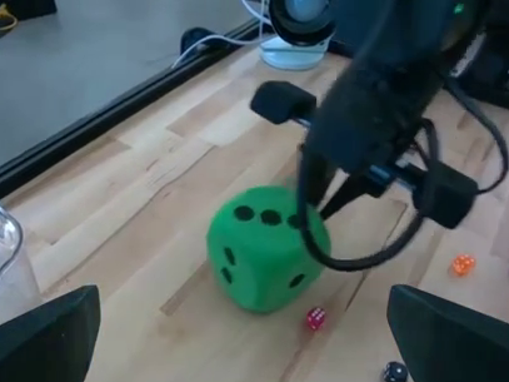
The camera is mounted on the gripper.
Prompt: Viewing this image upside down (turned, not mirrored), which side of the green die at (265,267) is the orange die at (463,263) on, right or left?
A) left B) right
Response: A) left

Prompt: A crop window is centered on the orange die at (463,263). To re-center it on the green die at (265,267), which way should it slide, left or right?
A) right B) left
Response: B) left

